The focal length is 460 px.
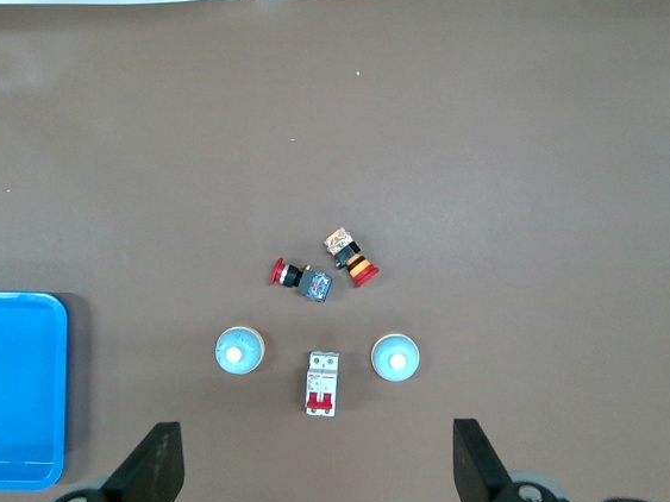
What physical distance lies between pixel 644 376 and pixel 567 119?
36.5cm

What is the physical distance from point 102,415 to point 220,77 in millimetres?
496

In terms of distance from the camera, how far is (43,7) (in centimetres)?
66.2

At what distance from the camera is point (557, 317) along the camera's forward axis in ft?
2.008

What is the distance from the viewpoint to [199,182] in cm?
64.2

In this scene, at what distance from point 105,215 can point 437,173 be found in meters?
0.463

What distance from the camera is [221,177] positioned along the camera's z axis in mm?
641

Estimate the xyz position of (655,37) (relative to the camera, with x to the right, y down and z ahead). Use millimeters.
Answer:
(437, -292, 618)

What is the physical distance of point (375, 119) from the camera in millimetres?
633

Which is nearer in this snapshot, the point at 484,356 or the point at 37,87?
the point at 484,356

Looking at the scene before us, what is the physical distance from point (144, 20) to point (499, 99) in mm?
505

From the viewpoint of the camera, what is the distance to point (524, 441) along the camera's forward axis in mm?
608

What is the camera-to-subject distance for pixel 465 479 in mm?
131

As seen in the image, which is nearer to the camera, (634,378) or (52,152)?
(634,378)

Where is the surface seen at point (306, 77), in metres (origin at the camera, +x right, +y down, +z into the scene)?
(-0.039, -0.239, 0.640)

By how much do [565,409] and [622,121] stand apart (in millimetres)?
400

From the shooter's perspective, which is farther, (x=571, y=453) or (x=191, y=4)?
(x=191, y=4)

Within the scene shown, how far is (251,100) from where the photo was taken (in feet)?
2.107

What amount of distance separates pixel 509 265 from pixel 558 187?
0.126 metres

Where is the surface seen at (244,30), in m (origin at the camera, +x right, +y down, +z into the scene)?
(-0.125, -0.306, 0.646)

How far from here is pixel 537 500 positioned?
0.324 feet
